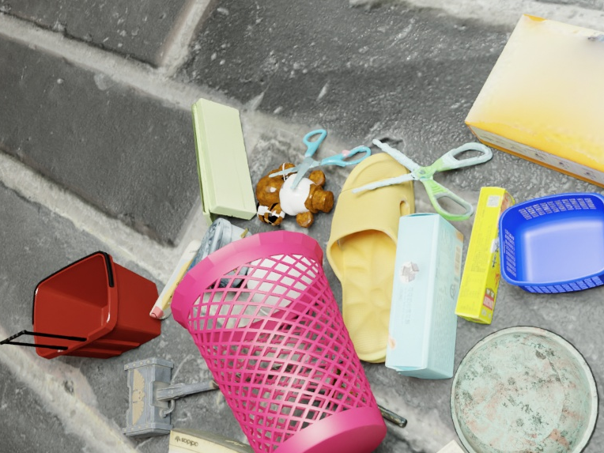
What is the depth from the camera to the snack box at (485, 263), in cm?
80.1
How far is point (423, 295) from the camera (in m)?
0.776
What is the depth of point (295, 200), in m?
0.914
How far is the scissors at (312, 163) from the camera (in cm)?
94.7
